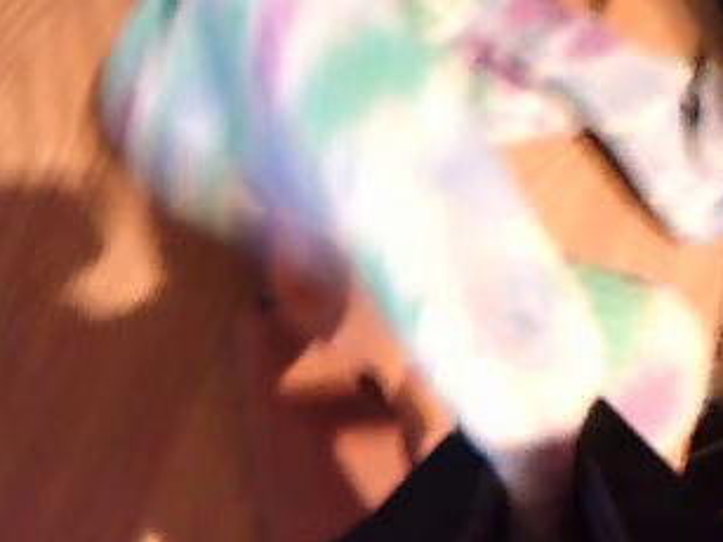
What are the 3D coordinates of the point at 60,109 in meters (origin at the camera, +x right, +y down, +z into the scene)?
(-0.112, -0.061, 0.416)

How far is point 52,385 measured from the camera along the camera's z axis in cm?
39.2

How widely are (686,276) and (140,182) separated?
8.54 inches

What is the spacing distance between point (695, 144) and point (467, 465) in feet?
1.085

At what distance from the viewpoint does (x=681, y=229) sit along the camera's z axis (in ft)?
1.358

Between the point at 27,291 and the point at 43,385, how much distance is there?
0.034 m

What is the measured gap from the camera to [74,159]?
0.412 metres

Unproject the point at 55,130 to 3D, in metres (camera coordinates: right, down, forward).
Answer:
(-0.113, -0.053, 0.413)

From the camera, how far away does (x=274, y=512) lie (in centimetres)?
38.5

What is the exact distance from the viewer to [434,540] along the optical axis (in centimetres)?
9.4

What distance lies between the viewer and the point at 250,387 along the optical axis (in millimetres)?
388

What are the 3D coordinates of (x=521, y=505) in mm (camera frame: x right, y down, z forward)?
(16, 23, 107)

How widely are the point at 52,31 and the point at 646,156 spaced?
234 millimetres

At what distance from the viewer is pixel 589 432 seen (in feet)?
0.368

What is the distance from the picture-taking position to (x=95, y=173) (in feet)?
1.349

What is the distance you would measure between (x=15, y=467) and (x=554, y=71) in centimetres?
23.9

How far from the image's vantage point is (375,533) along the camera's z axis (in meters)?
0.096

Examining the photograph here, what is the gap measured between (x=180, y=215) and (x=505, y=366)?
1.017ft
